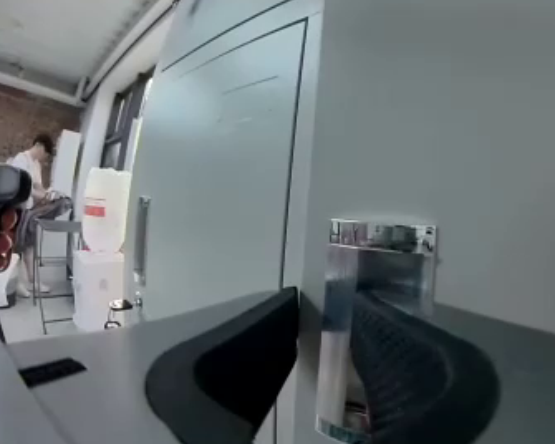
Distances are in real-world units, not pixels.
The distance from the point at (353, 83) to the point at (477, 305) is 14 cm.
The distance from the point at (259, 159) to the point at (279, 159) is 2 cm.
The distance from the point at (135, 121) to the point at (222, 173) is 304 cm.
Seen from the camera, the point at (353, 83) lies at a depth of 12 cm.
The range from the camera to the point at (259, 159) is 17 cm.
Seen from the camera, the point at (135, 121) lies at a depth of 257 cm.
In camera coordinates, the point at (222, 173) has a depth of 20 cm.
